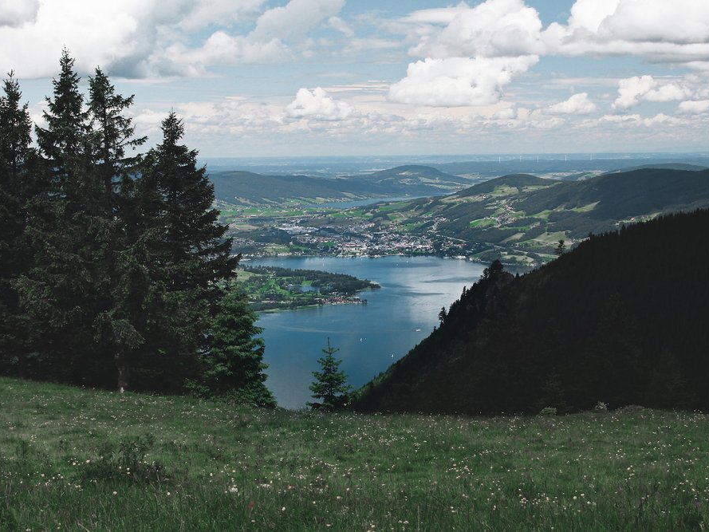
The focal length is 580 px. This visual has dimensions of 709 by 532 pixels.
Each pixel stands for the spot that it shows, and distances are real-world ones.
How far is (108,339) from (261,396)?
10.1 metres

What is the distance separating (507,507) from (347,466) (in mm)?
6879

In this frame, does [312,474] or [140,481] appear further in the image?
[312,474]

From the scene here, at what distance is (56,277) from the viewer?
3058cm

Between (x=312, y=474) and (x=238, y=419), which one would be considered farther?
(x=238, y=419)

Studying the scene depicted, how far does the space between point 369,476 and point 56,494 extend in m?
6.34

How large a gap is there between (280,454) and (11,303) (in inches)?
1043

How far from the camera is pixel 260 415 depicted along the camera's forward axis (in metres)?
22.6

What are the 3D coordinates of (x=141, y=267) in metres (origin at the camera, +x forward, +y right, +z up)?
(30.34, -11.07, -0.09)

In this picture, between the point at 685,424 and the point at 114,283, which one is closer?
the point at 685,424

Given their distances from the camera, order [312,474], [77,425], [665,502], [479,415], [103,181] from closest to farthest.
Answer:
1. [665,502]
2. [312,474]
3. [77,425]
4. [479,415]
5. [103,181]

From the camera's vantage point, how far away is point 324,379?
43448 mm

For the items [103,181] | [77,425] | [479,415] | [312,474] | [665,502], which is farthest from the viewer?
[103,181]

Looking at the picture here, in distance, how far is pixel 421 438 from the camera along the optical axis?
683 inches

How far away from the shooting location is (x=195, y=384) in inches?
1361

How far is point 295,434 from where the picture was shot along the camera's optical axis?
18.3m

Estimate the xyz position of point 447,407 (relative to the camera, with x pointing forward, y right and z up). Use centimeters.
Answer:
(5271, 846, -1279)

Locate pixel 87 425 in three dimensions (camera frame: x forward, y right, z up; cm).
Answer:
(1821, -834, -498)

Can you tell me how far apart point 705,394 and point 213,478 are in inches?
3395

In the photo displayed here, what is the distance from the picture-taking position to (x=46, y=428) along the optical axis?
1744cm

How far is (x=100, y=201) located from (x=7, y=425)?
18.8m

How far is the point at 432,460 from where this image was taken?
14.5 metres

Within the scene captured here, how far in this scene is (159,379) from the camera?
3540cm
